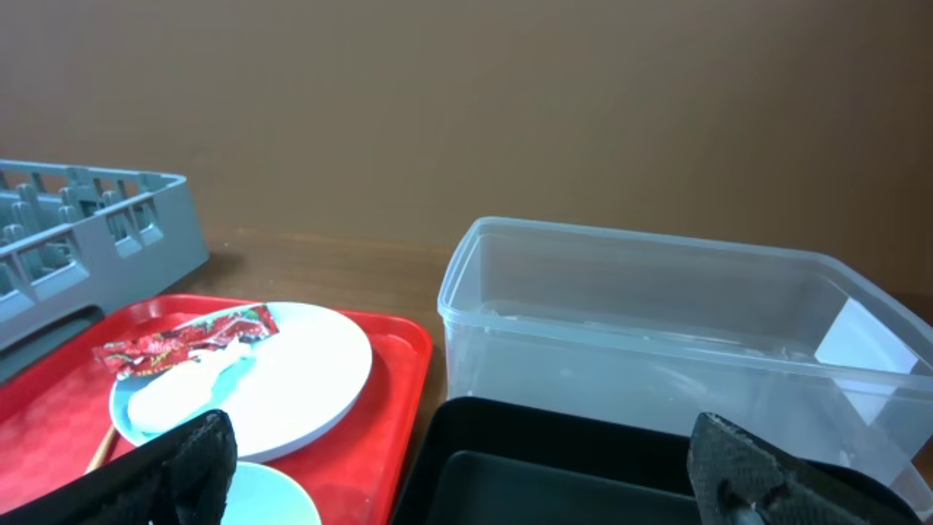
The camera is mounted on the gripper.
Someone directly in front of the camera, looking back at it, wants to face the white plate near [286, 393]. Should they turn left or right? Right.
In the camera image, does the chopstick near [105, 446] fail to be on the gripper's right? Yes.
